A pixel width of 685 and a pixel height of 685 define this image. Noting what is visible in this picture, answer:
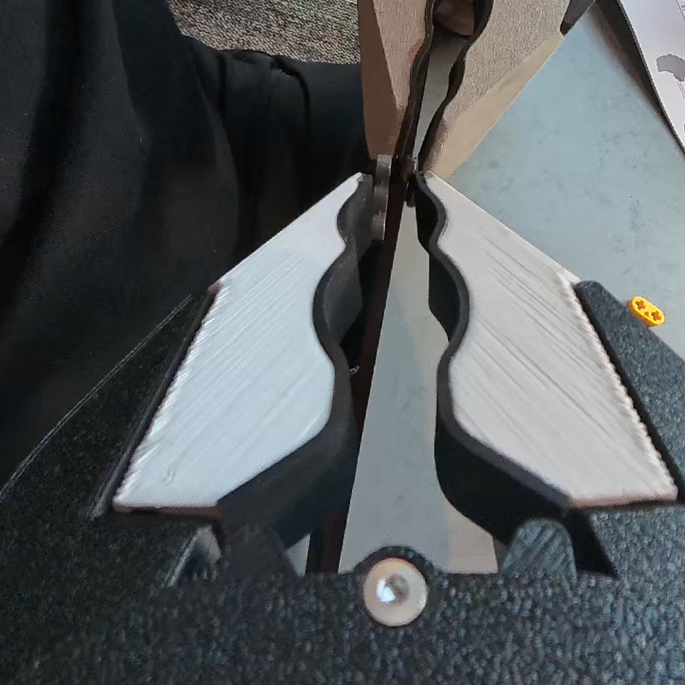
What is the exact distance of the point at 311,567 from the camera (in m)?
0.201

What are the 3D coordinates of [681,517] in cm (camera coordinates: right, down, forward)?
(3.9, 1.9, 6.3)

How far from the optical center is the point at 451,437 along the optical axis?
75 millimetres

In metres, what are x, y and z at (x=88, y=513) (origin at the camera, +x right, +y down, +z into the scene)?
(-0.027, 0.018, 0.070)

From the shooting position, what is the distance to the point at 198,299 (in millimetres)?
97

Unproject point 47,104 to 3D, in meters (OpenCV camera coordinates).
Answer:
(-0.078, -0.065, 0.148)

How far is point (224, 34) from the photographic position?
980 mm

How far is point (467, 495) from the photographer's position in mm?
78

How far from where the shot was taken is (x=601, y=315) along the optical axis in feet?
0.285

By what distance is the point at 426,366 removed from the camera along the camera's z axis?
0.686 feet

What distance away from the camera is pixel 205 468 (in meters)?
0.073

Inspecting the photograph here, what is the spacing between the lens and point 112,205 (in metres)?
0.158
